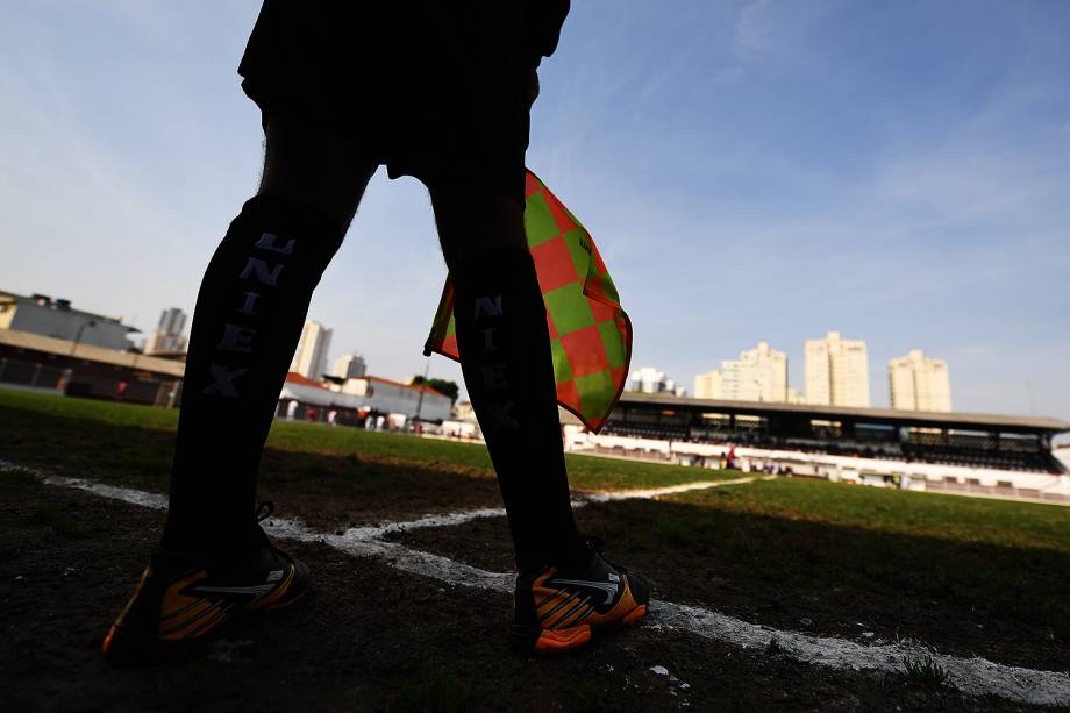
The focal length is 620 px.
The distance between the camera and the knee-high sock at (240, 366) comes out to 58.0 centimeters.
